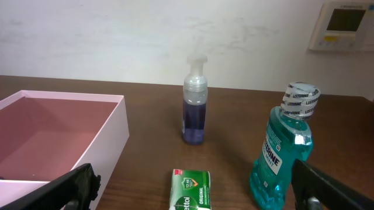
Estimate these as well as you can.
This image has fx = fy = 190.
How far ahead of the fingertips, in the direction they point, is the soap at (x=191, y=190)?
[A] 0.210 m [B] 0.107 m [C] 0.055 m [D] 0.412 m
B
